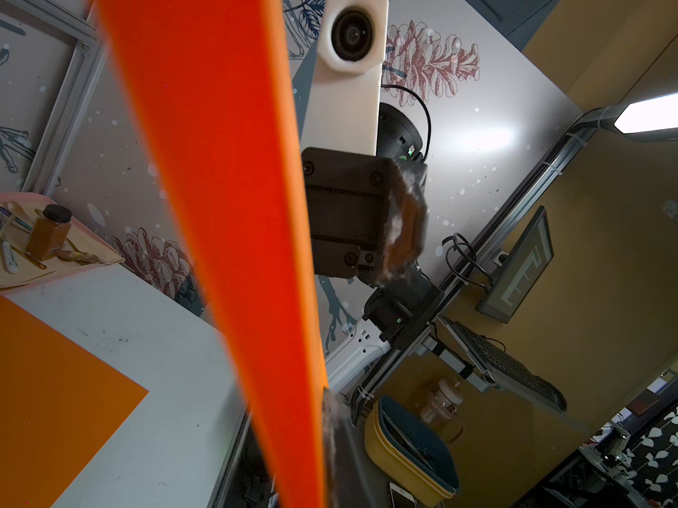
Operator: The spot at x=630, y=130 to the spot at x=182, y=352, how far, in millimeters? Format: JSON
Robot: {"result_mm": 970}
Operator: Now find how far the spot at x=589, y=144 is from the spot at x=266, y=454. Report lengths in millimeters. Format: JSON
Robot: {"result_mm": 989}
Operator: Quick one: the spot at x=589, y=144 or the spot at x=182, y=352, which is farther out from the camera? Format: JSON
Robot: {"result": "spot at x=589, y=144"}
